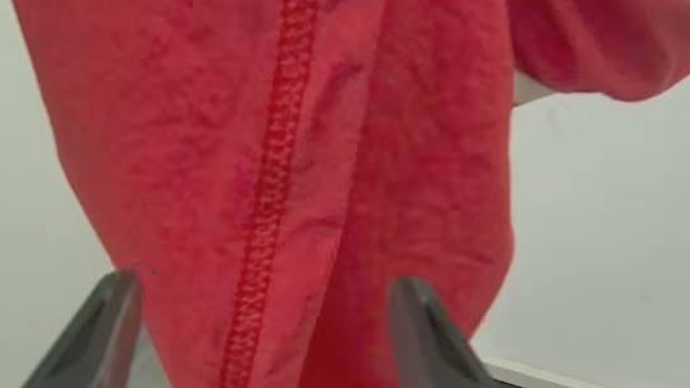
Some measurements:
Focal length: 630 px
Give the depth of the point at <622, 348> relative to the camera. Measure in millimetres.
673 mm.
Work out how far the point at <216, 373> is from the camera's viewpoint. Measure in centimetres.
11.5 cm.
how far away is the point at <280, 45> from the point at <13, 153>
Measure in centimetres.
79.0 cm.
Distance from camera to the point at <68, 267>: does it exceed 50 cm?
Yes.
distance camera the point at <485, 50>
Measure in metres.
0.120 m.
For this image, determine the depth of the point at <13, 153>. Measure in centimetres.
76.9 cm.
